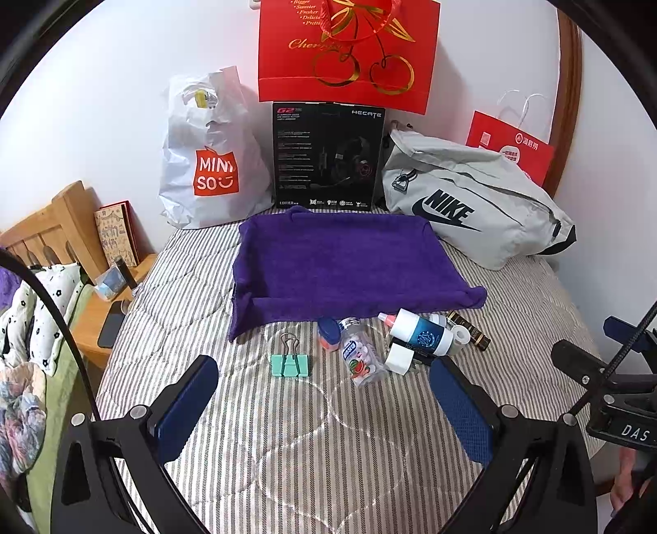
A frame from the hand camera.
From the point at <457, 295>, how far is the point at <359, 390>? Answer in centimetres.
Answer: roughly 19.2 centimetres
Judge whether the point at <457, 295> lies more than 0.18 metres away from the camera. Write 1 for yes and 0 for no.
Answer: 1
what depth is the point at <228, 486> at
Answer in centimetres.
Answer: Maybe 18.0 centimetres.
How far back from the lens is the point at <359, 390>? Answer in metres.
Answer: It's 0.266 metres away.
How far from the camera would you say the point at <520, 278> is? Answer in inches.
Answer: I'd say 16.3 inches.
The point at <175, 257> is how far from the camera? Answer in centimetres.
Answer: Its depth is about 41.3 centimetres.
